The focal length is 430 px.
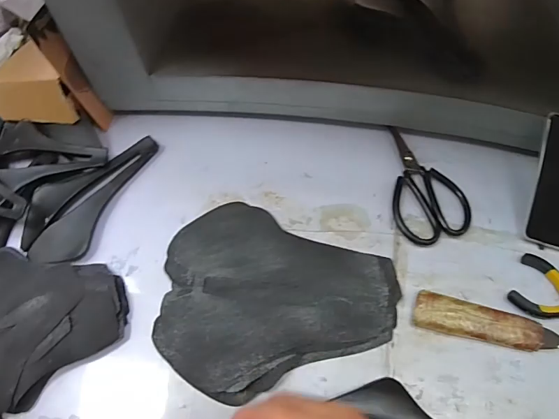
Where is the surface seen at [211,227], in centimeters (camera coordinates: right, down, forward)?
(-8.1, 2.2, 51.3)

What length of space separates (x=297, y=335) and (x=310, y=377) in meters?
0.047

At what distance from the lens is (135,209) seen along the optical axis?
0.539 m

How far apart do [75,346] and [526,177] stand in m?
0.623

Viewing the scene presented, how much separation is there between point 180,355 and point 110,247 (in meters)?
0.171

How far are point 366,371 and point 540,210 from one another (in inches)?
11.28

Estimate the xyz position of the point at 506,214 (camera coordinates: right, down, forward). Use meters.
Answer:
(0.293, 0.002, 0.499)

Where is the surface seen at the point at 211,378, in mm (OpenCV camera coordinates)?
(-71, 177, 424)

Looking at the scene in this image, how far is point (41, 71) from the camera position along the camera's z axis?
1.835 ft

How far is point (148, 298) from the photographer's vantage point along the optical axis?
47.3 centimetres

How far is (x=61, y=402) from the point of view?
1.375 ft

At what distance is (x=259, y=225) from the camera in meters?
0.512

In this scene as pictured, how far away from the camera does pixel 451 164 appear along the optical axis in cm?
53.2

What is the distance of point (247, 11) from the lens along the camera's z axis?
1.817 ft

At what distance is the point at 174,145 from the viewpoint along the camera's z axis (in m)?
0.577

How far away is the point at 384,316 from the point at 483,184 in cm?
23.0

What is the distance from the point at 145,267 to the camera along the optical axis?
0.494m
